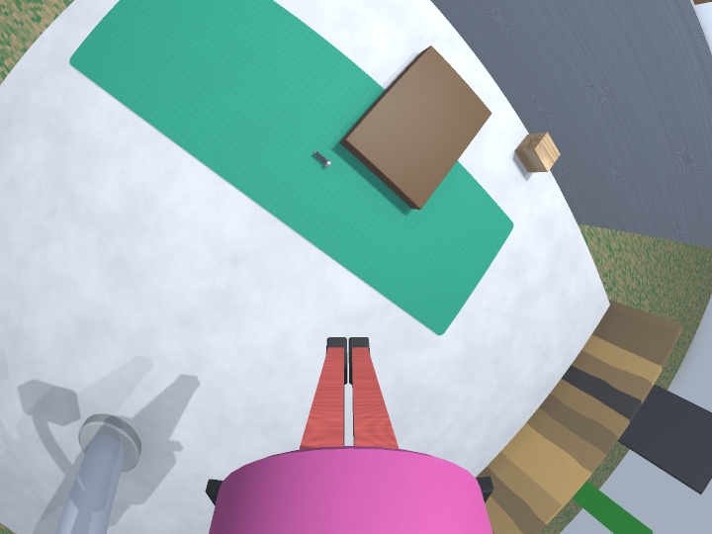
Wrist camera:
How do I reposition the tool tip sideways and up or down so it's aimed at the cube seen at (537, 152)?
A. right: 0.265 m / up: 0.061 m B. right: 0.265 m / down: 0.061 m C. left: 0.265 m / up: 0.061 m D. left: 0.265 m / down: 0.061 m
A.
Report the horizontal and vertical correction that brings the gripper in line with the bolt.
A. left: 0.027 m / down: 0.048 m B. left: 0.027 m / up: 0.048 m C. right: 0.027 m / up: 0.048 m D. right: 0.027 m / down: 0.048 m
B.
Check: the box seen at (417, 128) lies to the left of the end effector?
A. Yes B. No
B.
What side-to-side motion aligns the claw with the point at (454, 274)?
A. right: 0.145 m B. left: 0.145 m
A.
how far forward along the approach axis is the box seen at (417, 128) relative to the finger tips
A. 0.281 m B. 0.078 m C. 0.041 m D. 0.148 m
A.
sideways move needed to align with the point at (49, 358)?
A. left: 0.379 m B. right: 0.379 m
A.
What horizontal-and-vertical displacement aligns the gripper with the point at (312, 20)?
A. left: 0.040 m / down: 0.218 m B. left: 0.040 m / up: 0.218 m C. right: 0.040 m / up: 0.218 m D. right: 0.040 m / down: 0.218 m
B.
